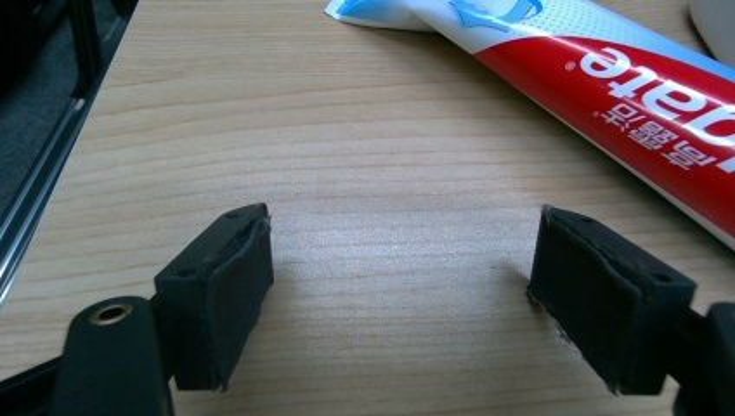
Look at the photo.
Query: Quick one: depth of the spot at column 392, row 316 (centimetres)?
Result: 9.9 centimetres
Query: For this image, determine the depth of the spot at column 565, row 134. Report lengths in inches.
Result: 5.1 inches
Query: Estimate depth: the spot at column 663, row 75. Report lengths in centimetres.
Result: 9.5 centimetres
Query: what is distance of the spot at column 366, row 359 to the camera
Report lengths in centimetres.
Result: 9.4 centimetres
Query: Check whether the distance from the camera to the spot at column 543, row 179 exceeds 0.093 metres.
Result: yes
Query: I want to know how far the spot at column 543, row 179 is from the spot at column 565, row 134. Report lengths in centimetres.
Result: 2.2 centimetres
